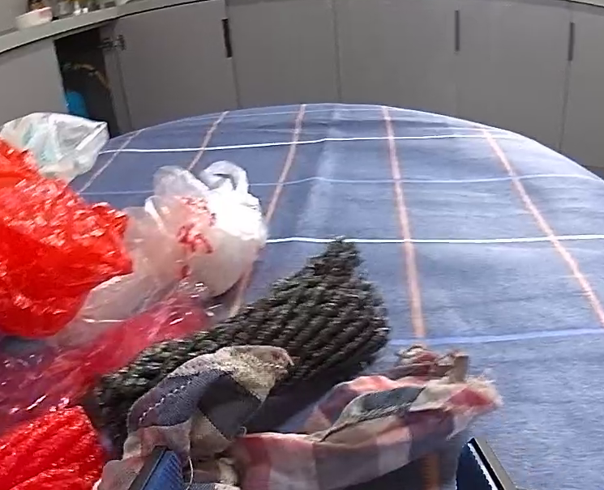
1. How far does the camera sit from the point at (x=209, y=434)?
118 mm
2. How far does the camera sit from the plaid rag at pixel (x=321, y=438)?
132 mm
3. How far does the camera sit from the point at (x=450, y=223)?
303 mm
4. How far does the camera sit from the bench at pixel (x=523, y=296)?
229 mm
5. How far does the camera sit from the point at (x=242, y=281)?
263 mm
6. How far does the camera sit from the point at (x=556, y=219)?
295 mm
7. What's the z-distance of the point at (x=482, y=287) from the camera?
239 mm
